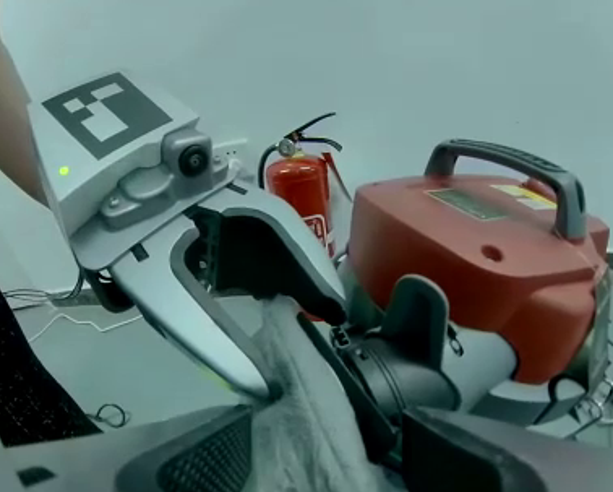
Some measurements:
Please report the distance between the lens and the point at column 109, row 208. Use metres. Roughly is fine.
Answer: about 0.10 m
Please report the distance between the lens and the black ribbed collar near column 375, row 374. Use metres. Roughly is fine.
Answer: about 0.10 m
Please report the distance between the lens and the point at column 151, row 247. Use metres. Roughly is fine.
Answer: about 0.11 m
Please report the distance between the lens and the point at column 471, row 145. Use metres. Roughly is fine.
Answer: about 0.17 m
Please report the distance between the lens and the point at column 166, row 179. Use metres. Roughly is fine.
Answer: about 0.12 m
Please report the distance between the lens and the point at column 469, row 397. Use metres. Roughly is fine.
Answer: about 0.10 m
